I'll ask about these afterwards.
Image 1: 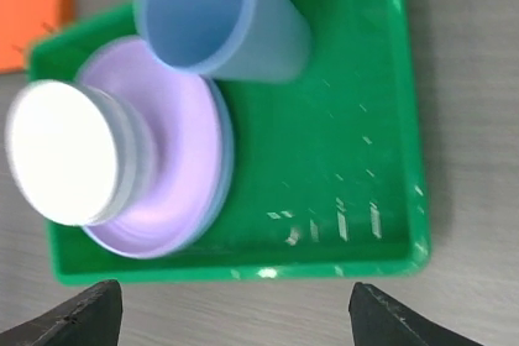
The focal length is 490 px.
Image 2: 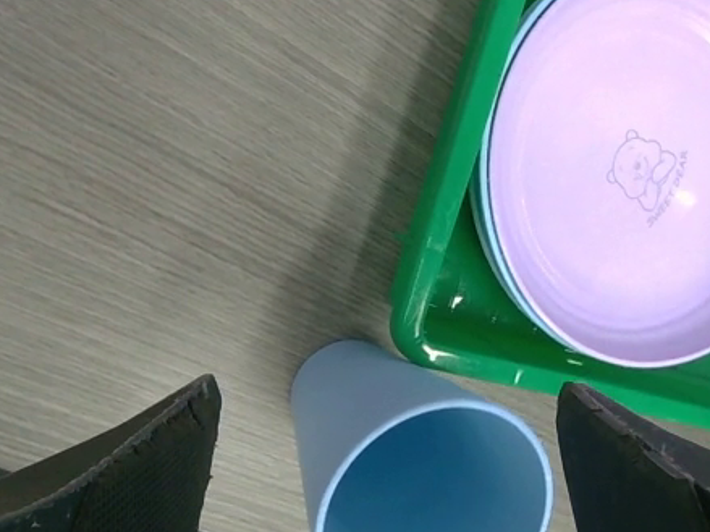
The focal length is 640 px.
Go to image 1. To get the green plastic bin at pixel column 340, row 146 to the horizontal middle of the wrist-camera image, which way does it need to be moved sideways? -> left
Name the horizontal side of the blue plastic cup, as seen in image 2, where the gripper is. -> left
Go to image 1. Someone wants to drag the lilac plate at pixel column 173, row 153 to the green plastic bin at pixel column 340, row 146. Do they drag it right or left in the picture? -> right
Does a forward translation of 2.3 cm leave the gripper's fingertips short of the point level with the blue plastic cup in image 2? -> yes
